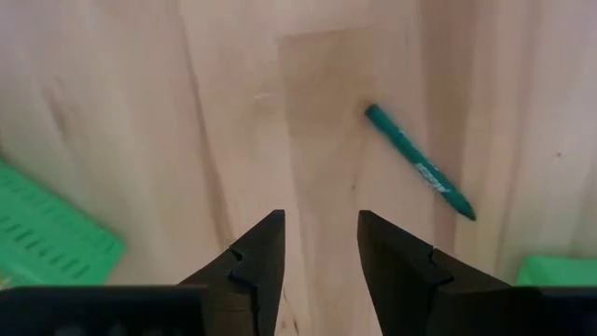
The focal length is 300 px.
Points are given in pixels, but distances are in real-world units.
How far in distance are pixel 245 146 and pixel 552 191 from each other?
17.1 centimetres

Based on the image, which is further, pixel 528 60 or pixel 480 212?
pixel 480 212

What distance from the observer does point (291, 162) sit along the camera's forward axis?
17.3 cm

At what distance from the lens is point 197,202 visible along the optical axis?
0.619 feet

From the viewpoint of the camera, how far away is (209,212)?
191mm

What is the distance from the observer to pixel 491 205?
170mm

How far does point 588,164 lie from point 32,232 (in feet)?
0.992

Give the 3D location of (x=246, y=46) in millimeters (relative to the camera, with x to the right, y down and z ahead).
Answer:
(-24, -62, 152)

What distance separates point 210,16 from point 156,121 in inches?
2.57

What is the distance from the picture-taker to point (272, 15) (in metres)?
0.145

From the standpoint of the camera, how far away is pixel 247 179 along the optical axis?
18.0 cm

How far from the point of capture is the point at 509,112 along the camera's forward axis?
151 millimetres

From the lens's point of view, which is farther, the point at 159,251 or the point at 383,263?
the point at 159,251

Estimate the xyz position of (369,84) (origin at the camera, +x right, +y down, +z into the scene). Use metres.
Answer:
(0.038, -0.043, 0.153)

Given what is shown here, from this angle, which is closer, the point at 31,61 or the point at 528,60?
the point at 528,60

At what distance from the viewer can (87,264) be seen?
0.572 ft

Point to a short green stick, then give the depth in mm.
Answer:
[419, 161], 161 mm

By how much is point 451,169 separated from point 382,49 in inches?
2.92
